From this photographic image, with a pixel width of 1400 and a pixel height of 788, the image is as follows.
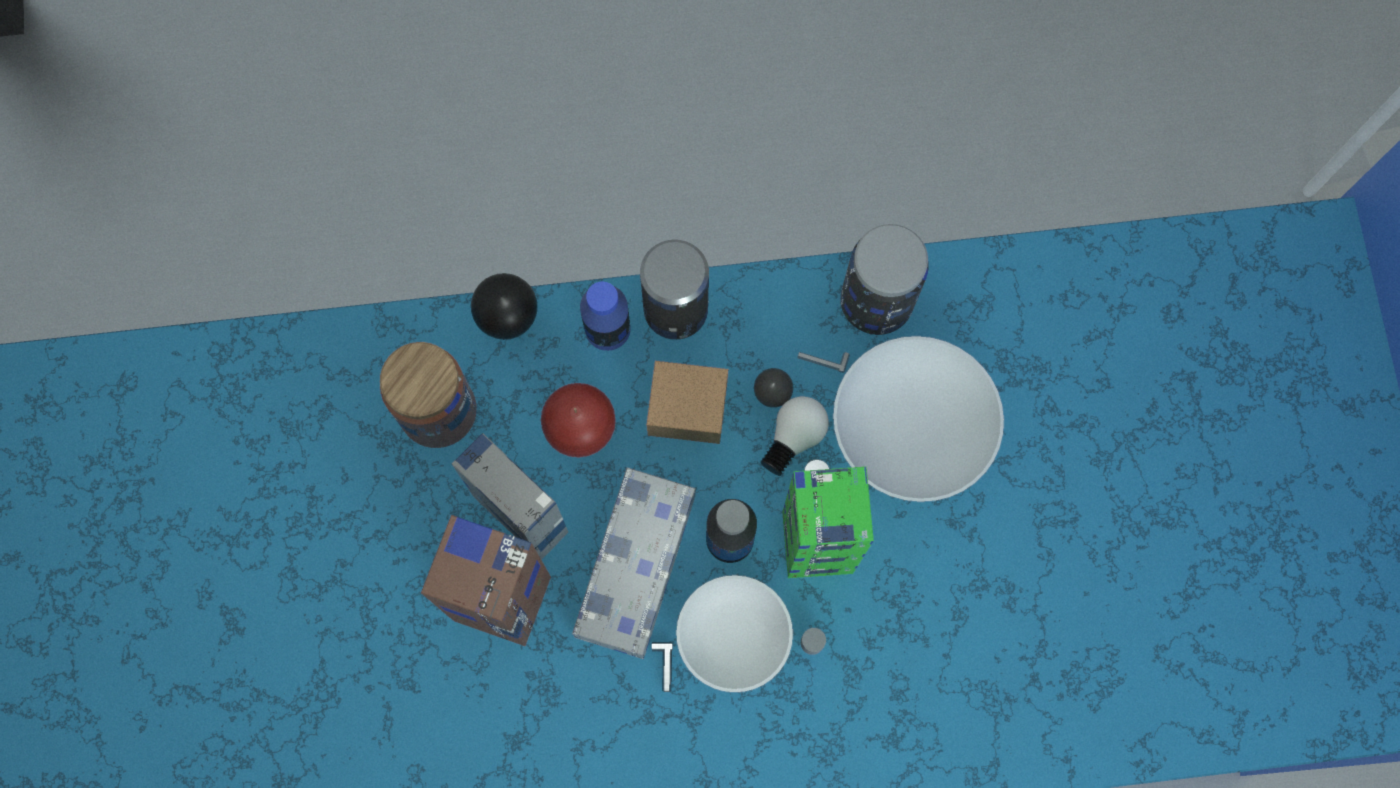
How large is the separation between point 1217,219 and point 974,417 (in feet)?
1.12

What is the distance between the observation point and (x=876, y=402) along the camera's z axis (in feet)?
5.37

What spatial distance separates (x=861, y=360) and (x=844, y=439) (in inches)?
3.16

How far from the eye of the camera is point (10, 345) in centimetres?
165.4

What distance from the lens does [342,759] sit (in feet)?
5.08

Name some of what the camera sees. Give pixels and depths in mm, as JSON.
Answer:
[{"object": "bottle", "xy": [605, 316], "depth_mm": 1571}, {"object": "bowl", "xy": [919, 418], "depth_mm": 1633}]

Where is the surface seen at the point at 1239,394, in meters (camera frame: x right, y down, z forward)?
(0.546, 0.001, 1.645)

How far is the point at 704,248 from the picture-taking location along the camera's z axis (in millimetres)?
2446

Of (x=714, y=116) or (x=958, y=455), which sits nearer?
(x=958, y=455)

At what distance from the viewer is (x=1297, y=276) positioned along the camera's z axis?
1.68m

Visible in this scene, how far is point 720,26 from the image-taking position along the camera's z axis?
2.54m

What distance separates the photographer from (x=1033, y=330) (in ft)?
5.45

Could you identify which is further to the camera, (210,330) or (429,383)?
(210,330)

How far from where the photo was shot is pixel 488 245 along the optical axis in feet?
8.03

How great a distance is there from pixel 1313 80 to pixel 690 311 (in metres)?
1.41

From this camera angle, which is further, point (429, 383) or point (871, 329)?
point (871, 329)

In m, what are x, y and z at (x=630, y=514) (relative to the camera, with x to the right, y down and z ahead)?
(-0.067, 0.117, 1.574)

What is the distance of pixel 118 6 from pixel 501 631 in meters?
1.52
